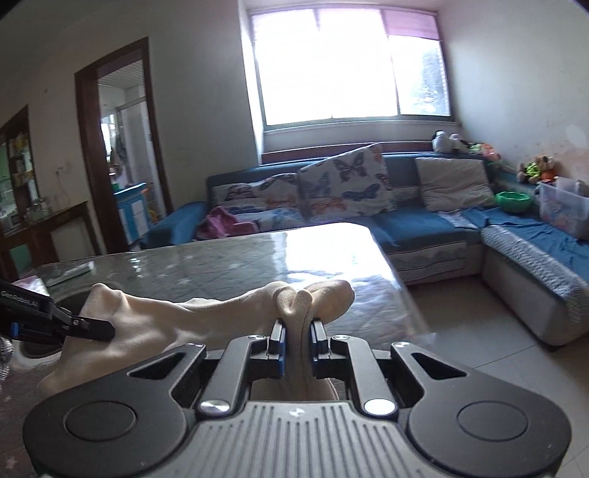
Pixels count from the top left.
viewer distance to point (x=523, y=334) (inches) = 37
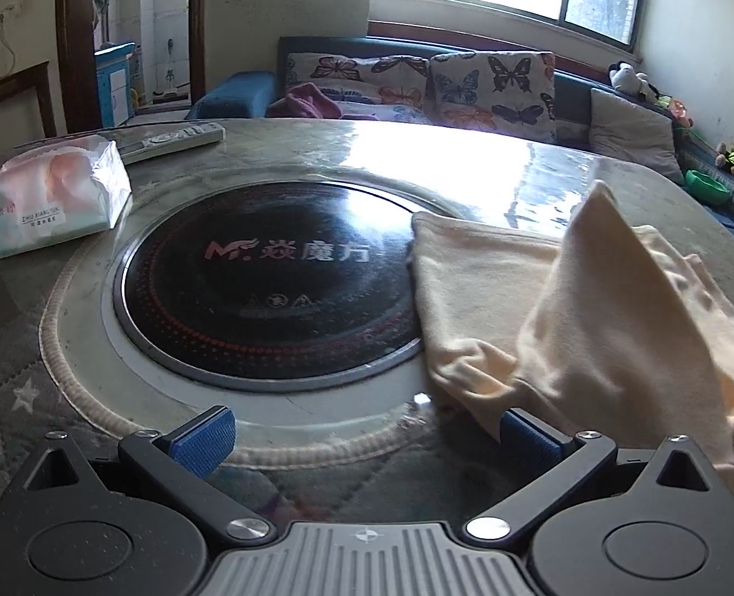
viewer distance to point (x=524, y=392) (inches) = 6
